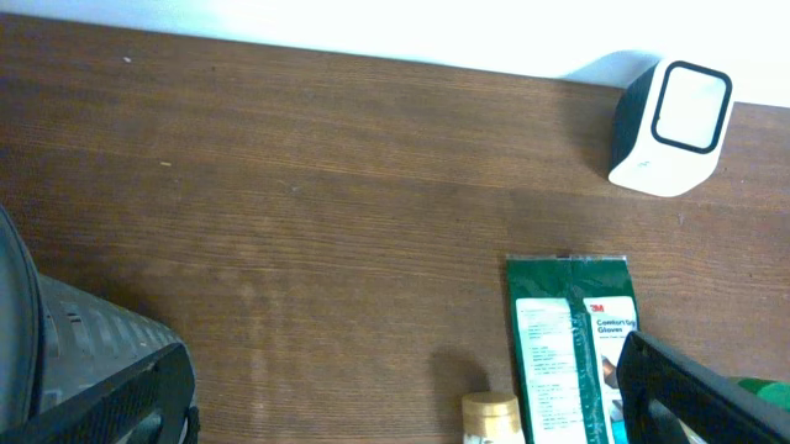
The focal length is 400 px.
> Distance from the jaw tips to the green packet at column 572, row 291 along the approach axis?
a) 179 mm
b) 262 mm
b
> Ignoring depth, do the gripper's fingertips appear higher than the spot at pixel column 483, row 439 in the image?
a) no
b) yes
b
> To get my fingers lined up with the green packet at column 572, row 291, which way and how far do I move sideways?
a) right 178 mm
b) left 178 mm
a
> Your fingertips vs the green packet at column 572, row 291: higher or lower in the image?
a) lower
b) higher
a
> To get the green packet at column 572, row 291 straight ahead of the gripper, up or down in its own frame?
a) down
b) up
a
